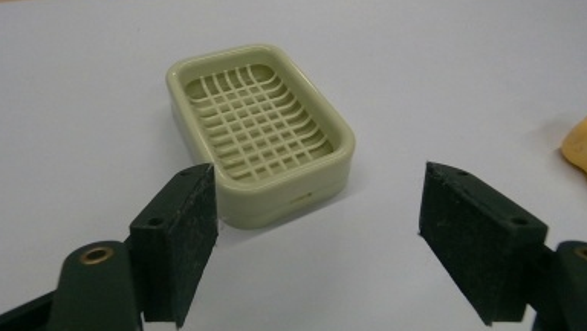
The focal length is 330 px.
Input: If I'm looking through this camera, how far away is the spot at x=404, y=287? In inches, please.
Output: 6.7in
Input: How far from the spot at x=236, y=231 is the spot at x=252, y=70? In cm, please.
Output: 12.4cm
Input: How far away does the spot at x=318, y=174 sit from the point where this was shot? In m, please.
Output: 0.177m
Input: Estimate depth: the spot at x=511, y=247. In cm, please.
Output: 6.9cm
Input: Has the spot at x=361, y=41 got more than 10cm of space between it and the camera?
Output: yes
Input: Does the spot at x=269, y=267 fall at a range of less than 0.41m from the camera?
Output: yes
